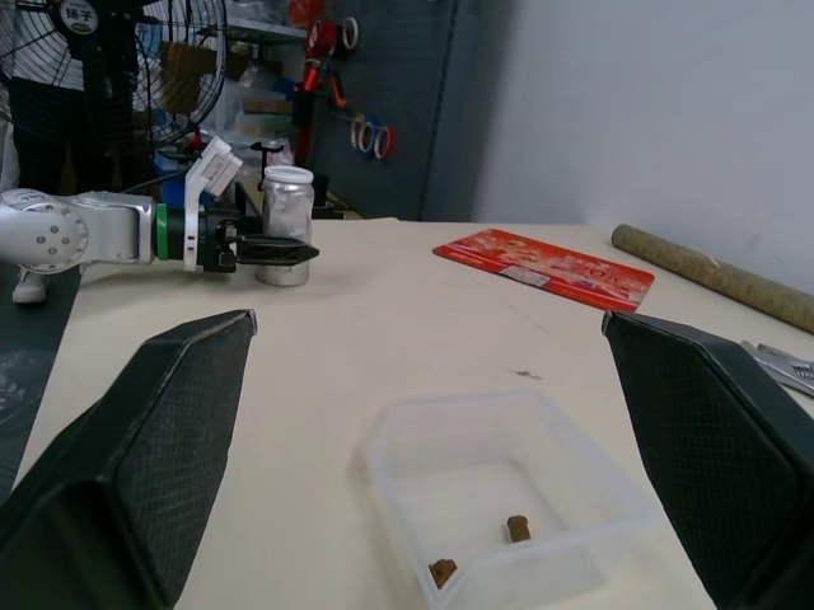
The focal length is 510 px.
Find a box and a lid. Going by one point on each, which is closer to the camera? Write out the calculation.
Box: at (459, 464), depth: about 29.9 cm
Lid: at (286, 174), depth: about 47.9 cm
Comparison: 29.9 < 47.9
Closer to the camera: box
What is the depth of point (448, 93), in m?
1.146
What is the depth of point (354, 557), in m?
0.232
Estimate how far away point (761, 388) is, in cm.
6.6
